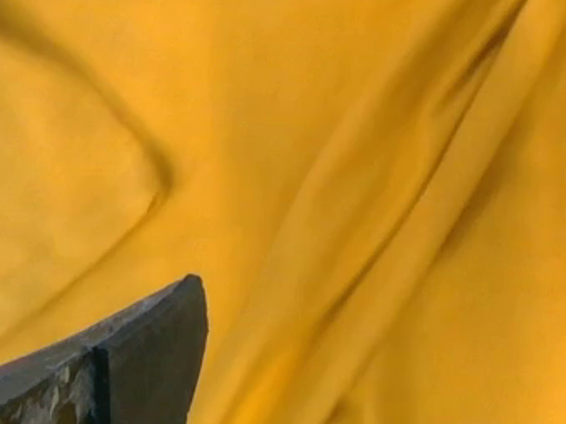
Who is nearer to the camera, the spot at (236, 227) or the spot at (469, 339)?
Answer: the spot at (469, 339)
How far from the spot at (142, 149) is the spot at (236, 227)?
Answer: about 5.8cm
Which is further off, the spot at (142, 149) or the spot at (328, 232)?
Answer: the spot at (142, 149)
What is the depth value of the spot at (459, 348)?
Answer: about 27.7cm
